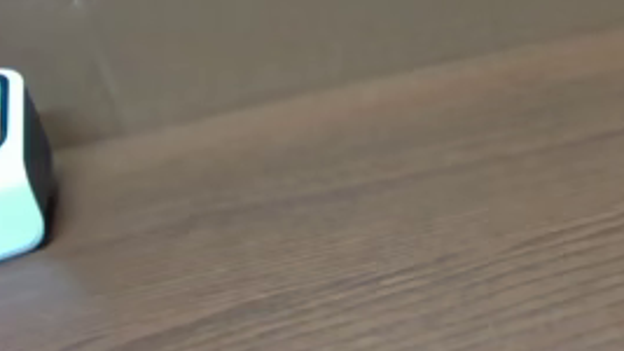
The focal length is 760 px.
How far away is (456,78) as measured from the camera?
592 millimetres

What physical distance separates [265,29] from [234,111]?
0.07 m

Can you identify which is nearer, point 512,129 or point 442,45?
point 512,129

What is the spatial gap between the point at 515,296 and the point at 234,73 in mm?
343

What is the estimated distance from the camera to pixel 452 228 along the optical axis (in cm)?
42.5

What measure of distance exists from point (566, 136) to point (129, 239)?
28.7 centimetres

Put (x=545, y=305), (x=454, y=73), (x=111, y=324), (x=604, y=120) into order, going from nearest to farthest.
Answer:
(x=545, y=305) → (x=111, y=324) → (x=604, y=120) → (x=454, y=73)

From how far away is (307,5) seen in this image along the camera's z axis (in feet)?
1.98

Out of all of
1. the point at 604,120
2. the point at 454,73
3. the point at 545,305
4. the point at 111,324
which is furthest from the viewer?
the point at 454,73

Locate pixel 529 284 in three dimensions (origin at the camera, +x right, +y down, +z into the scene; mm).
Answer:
(108, 54, 369)

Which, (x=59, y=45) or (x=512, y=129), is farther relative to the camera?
(x=59, y=45)

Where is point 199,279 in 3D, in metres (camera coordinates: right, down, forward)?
(-0.061, 0.058, 0.444)

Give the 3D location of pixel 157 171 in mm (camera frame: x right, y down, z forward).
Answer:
(-111, -4, 575)

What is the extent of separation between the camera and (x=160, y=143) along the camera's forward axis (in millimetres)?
616

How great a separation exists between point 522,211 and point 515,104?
13.3 cm

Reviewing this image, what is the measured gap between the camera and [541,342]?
334 millimetres

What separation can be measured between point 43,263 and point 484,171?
28.2 cm

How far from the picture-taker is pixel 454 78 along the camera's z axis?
594 mm

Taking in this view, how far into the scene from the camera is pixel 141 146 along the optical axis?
0.62 meters

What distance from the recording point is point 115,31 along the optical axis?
24.19 inches

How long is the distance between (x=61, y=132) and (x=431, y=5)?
0.32m

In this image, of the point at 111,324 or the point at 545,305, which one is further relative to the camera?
the point at 111,324

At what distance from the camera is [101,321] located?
435 mm
